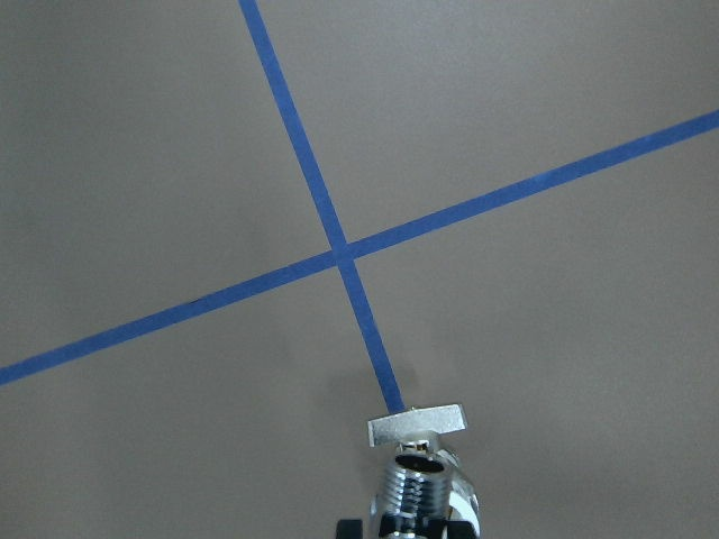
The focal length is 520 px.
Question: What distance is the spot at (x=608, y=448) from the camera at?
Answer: 0.297 meters.

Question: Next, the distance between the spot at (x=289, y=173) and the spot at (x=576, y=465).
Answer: 0.240 meters.

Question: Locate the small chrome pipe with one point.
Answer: (x=422, y=492)

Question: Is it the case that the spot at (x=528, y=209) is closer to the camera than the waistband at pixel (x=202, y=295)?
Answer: No waistband in view.

